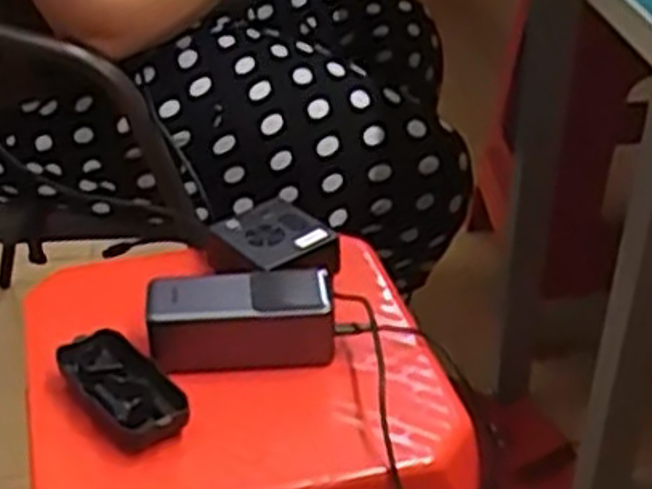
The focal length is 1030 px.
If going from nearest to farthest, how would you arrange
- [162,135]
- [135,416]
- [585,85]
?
[135,416]
[162,135]
[585,85]

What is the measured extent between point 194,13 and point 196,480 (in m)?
0.527

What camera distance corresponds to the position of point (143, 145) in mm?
1027

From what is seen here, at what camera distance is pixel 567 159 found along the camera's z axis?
4.343 feet

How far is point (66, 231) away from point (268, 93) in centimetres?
27.8

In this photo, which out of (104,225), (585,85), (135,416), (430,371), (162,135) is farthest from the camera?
(585,85)

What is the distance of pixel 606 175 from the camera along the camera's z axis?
137.0 centimetres

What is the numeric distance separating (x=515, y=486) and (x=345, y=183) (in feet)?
1.388

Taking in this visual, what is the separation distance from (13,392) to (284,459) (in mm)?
1074

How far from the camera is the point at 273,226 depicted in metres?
0.813

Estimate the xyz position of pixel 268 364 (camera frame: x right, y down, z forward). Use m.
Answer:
(-0.041, 0.085, 0.732)

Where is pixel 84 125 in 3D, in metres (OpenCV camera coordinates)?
(-0.241, -0.119, 1.012)

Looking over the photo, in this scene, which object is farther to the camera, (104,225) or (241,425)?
(104,225)

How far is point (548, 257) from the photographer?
4.541ft

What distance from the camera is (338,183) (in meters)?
1.042

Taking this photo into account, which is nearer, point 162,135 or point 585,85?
point 162,135

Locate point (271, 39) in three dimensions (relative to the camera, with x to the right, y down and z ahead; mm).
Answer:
(-58, -212, 1083)

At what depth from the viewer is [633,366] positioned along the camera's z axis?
99.2cm

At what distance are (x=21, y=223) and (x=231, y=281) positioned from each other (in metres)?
0.447

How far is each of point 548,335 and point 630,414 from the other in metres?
0.411

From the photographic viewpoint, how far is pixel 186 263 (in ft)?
2.775

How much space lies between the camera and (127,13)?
929 millimetres

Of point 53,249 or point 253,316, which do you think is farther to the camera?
point 53,249
